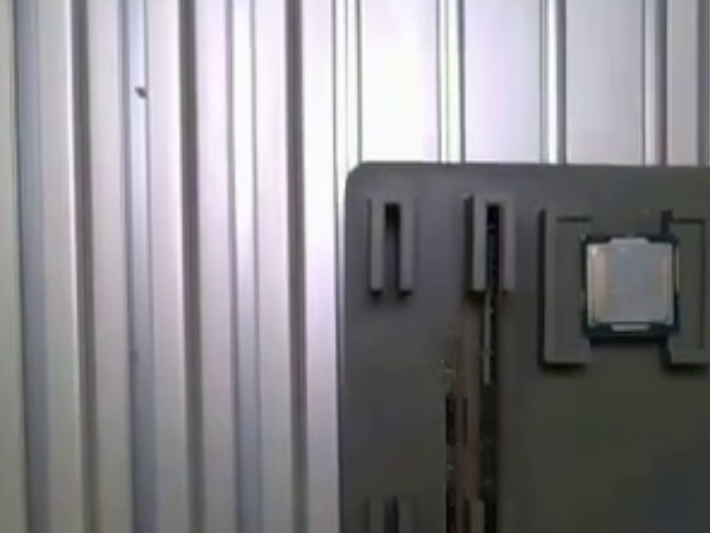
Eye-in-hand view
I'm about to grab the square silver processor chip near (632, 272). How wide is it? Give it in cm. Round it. 3
